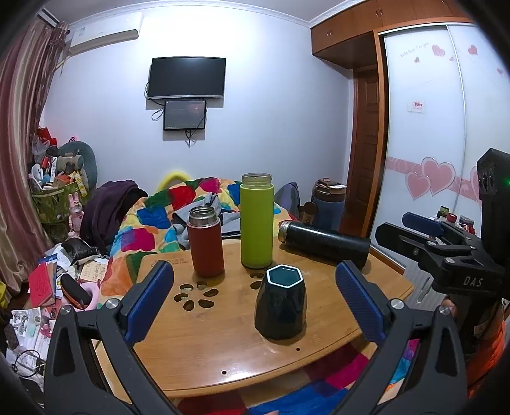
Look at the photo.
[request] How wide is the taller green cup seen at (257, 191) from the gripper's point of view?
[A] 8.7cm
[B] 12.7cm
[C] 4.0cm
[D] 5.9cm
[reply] D
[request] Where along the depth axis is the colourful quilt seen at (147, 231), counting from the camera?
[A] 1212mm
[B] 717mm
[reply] B
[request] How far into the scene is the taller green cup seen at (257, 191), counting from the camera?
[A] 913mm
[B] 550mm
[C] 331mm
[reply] C
